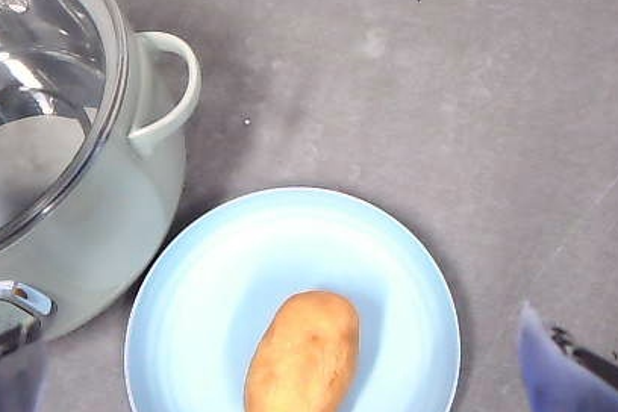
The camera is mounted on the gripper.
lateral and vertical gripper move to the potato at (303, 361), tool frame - Right by 9 millimetres, down by 139 millimetres
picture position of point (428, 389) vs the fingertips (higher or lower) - Lower
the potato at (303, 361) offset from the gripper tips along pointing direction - 198 millimetres
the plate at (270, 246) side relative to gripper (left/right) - Left
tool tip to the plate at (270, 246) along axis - 298 millimetres
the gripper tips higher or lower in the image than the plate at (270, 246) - Lower
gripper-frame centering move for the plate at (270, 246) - Left by 11 millimetres, down by 116 millimetres
